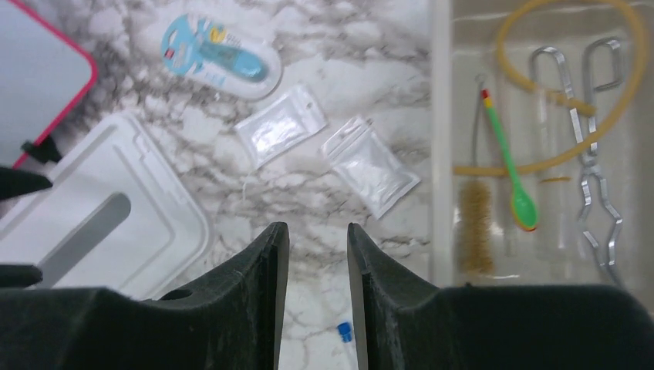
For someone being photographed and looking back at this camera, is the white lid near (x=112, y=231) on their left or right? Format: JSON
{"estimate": "right"}
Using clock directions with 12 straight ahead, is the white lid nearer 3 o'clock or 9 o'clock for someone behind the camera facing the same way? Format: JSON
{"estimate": "9 o'clock"}
